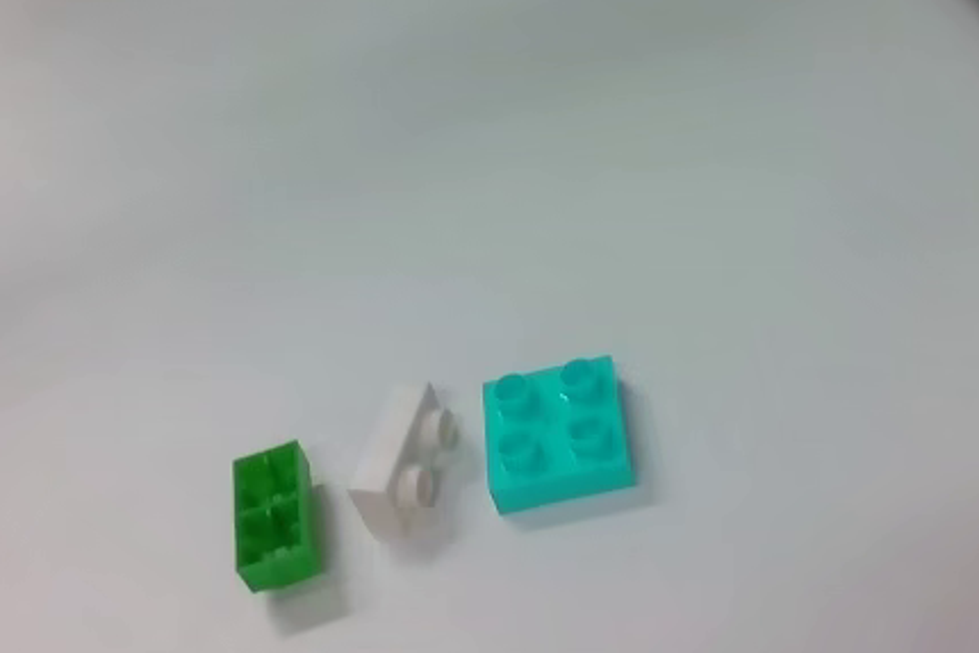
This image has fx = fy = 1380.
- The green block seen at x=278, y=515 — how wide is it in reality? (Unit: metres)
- 0.019 metres
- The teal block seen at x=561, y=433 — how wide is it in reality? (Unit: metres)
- 0.033 metres
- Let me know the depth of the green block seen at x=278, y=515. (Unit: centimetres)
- 31.2 centimetres
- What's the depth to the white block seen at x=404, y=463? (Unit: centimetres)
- 31.1 centimetres
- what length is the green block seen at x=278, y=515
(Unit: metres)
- 0.032 metres
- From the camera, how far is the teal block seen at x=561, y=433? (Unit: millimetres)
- 311 millimetres
